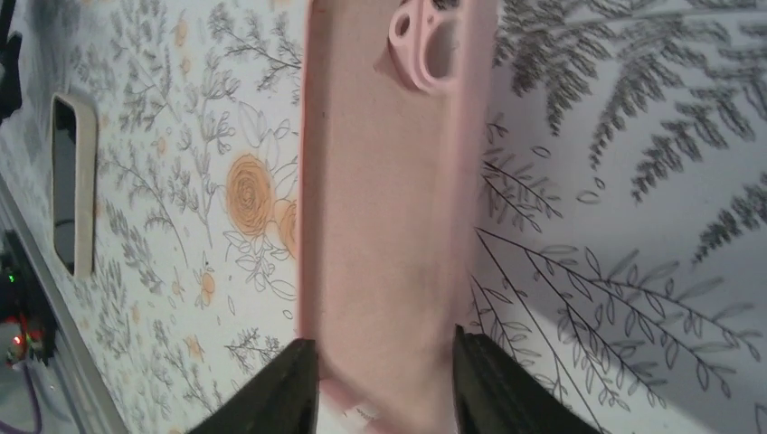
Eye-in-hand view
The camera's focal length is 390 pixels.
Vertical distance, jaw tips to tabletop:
1.4 inches
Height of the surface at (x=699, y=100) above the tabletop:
0.0 inches
